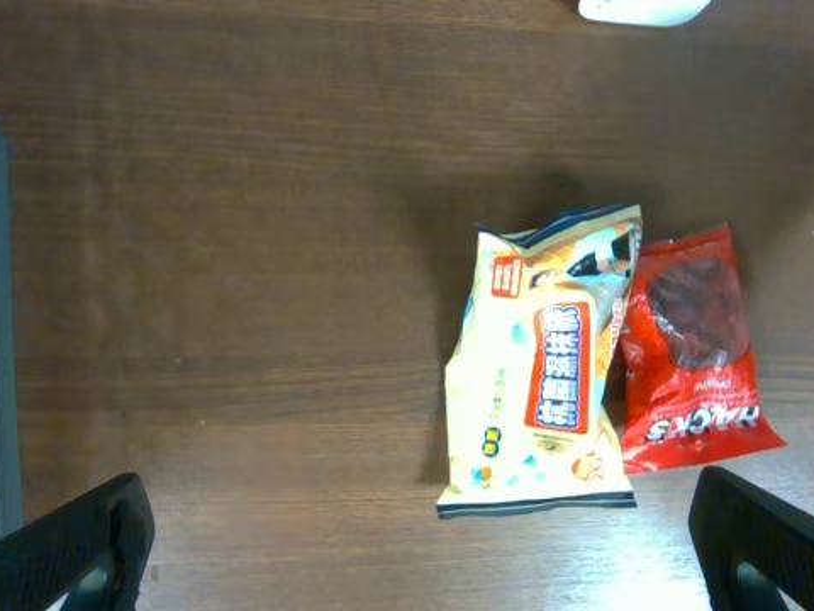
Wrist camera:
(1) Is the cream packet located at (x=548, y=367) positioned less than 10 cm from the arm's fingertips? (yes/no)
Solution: no
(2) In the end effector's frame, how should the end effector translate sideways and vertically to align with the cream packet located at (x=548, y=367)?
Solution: right: 7.8 cm, then down: 11.7 cm
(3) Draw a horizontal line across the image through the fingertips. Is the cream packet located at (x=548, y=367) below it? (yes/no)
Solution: no
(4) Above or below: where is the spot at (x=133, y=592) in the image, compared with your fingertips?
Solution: below
